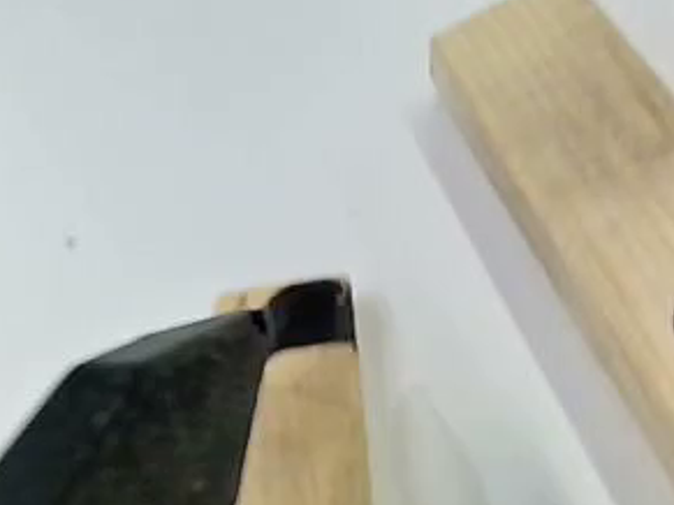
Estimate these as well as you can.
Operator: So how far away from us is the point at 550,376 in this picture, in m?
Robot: 0.139 m
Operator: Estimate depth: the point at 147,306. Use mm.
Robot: 165 mm
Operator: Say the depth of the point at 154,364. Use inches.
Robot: 2.9 in
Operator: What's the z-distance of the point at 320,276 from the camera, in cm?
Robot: 15.7 cm
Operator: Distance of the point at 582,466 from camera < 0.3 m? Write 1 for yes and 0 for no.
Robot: 1
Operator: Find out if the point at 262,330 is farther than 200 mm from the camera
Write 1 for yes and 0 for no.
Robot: 0
